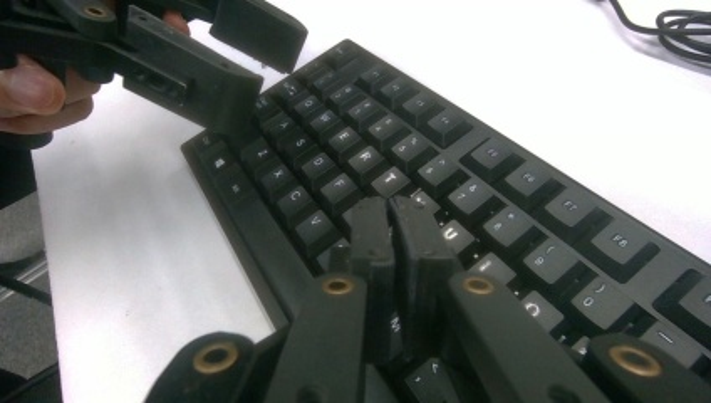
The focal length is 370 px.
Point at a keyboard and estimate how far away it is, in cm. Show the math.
Location: (354, 136)
Endpoints: (192, 168), (645, 225)
Apparent size = sqrt((645 - 192)**2 + (225 - 168)**2) = 457 px
Actual size ~ 21.0 cm
Distance from the camera = focal length * actual size / apparent size = 370 * 21.0 / 457 = 17.0 cm
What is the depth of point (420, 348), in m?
0.08
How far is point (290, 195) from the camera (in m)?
0.17
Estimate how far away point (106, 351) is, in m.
0.17
